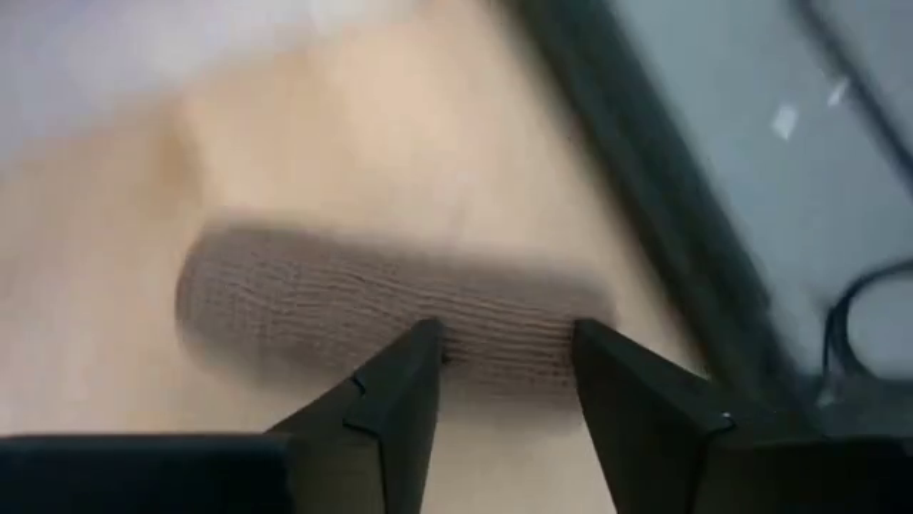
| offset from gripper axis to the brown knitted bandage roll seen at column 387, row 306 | left: 3 centimeters, up: 1 centimeter |
